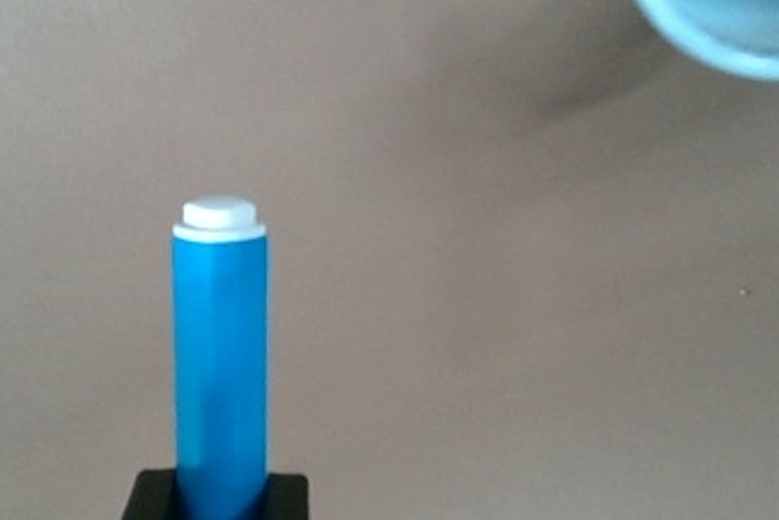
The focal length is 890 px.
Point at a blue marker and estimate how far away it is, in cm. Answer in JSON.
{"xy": [221, 256], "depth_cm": 13.9}
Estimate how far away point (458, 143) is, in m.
0.33
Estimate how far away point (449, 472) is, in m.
0.39
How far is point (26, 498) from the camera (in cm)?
43.3
